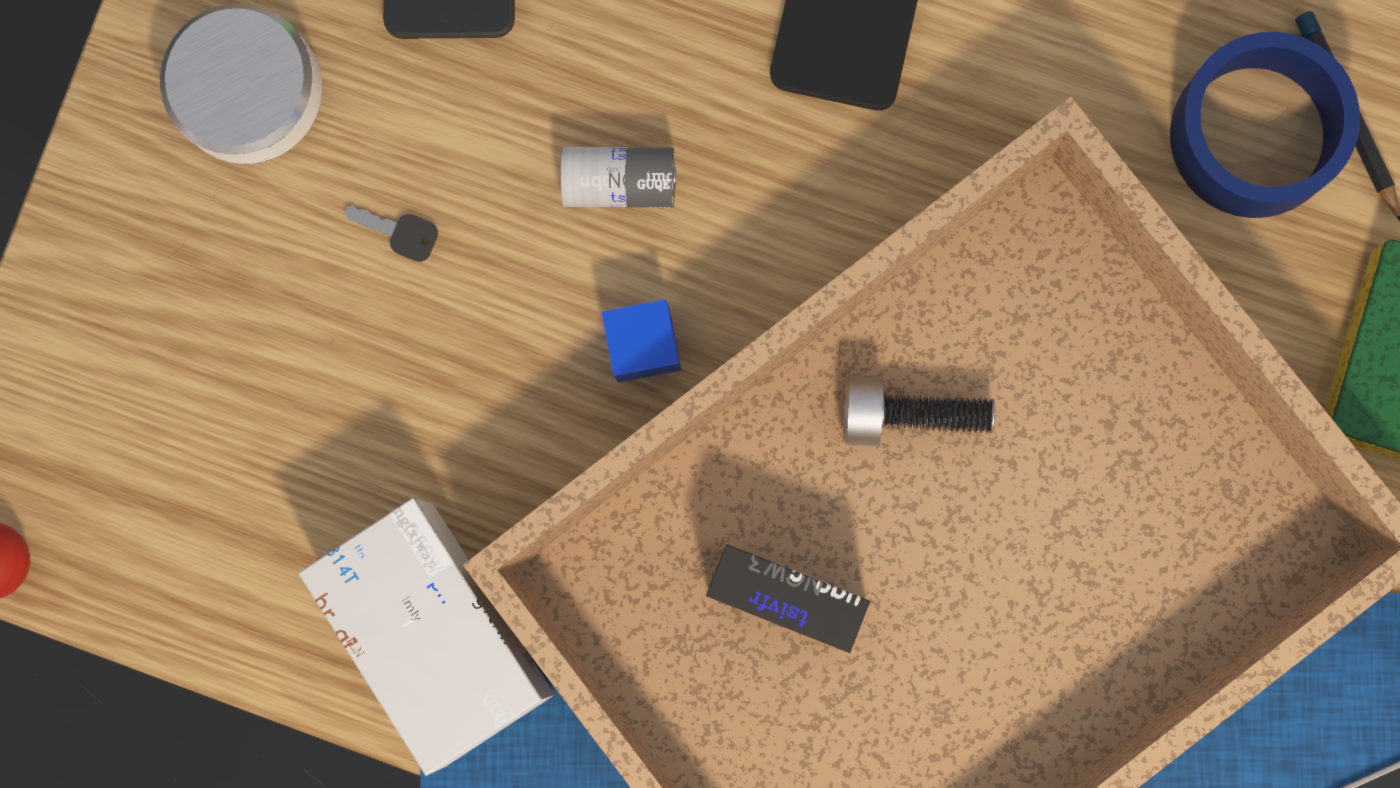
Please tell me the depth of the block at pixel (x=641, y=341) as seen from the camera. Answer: Depth: 1.22 meters.
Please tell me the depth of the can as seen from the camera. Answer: Depth: 1.24 meters.
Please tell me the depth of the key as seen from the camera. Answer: Depth: 1.26 meters.
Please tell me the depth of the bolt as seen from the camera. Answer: Depth: 1.20 meters.
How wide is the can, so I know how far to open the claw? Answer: I'd estimate 0.09 meters.
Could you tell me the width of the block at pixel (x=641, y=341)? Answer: Approximately 0.04 meters.
